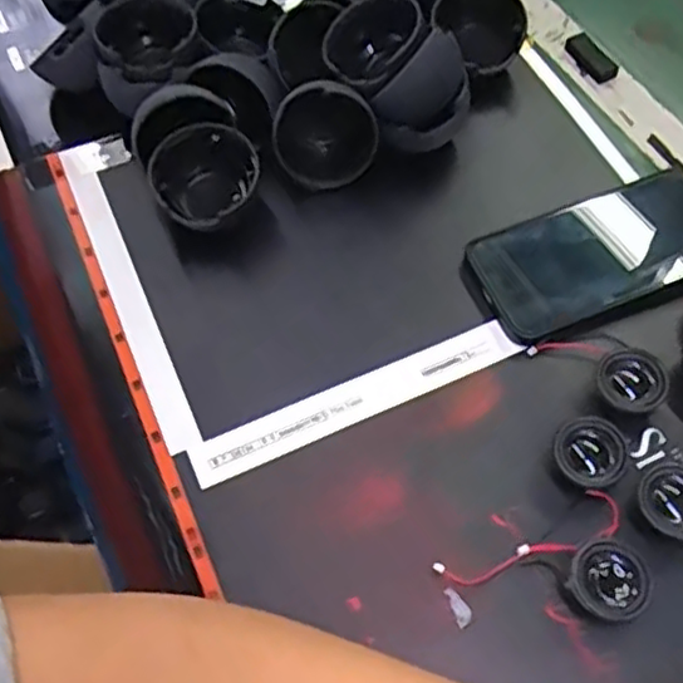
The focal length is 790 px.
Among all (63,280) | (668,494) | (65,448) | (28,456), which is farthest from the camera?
(28,456)

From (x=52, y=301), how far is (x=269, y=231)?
0.428 feet

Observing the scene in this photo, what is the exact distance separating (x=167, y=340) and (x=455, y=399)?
0.175m

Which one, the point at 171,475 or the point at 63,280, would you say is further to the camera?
the point at 63,280

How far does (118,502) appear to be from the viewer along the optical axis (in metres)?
0.402

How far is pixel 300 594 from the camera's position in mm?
369

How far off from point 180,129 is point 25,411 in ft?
2.626

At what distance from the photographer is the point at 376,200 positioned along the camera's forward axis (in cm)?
49.5

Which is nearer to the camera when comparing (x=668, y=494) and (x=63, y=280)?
(x=668, y=494)

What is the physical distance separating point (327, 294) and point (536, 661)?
252 mm

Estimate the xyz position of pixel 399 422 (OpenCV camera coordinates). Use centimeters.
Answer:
(3.0, 4.2, 41.0)

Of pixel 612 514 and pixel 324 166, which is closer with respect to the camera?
pixel 612 514

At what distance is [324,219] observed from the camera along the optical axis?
0.489m

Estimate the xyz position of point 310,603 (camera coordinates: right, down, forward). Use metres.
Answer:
(-0.014, 0.121, 0.367)

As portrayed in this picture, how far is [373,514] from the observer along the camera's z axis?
0.385 metres

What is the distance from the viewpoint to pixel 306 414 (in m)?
0.410

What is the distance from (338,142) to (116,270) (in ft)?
0.496

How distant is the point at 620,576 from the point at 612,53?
36.6 centimetres

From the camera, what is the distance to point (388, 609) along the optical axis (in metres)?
0.363

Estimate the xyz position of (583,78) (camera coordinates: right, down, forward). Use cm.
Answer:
(16.4, -17.8, 53.2)

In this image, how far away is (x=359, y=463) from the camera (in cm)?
39.9

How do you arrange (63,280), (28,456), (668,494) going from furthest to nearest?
(28,456), (63,280), (668,494)

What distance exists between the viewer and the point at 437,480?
0.392m
